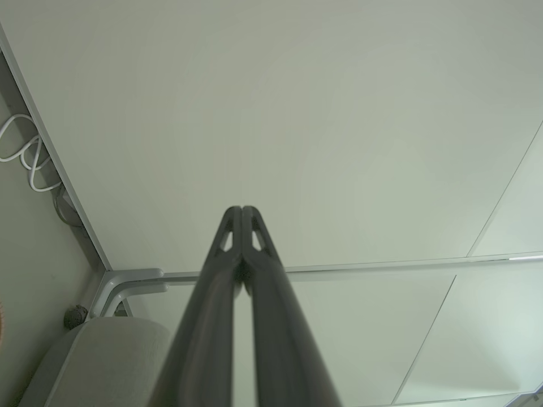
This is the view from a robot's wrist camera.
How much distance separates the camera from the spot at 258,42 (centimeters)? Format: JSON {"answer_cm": 52.2}
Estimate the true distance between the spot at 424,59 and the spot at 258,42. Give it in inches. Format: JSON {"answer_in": 13.4}
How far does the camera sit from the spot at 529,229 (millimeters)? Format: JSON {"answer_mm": 887}
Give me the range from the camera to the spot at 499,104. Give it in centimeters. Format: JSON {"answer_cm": 64.7}
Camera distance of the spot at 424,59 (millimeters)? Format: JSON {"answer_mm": 573}
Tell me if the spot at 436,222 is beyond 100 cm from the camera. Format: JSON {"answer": false}
